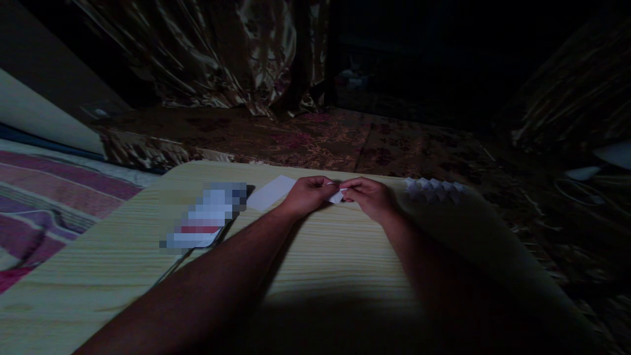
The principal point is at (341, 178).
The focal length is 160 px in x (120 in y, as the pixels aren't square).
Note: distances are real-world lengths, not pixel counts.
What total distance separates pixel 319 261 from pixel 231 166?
36.3 cm

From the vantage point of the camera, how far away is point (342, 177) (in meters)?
0.418

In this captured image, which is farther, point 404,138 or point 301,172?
point 404,138

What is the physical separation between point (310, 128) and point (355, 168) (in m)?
0.493

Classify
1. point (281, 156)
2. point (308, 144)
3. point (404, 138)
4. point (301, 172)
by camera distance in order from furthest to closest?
point (404, 138)
point (308, 144)
point (281, 156)
point (301, 172)

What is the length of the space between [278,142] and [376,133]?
0.638 meters

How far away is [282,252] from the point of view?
0.251m

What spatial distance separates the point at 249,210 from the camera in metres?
0.305

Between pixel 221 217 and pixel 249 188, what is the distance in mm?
90

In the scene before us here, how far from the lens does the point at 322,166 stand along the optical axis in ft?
2.309

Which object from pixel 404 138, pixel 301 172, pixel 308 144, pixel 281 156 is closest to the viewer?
pixel 301 172

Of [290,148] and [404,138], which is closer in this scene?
[290,148]

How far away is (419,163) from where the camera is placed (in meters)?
0.822

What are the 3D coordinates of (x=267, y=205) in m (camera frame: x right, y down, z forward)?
(-0.151, 0.073, 0.319)

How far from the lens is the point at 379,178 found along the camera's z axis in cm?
43.1

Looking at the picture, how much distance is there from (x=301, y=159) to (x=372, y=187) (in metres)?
0.514

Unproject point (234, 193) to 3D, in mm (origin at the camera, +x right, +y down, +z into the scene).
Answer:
(-220, 41, 322)

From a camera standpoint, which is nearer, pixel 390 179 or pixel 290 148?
pixel 390 179

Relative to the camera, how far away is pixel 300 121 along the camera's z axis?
1.020m

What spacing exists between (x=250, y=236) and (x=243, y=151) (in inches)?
25.85

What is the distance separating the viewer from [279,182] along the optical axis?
373mm

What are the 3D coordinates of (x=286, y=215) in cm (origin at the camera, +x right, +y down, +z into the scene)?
(-8.6, 7.6, 24.5)

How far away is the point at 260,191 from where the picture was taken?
1.140ft
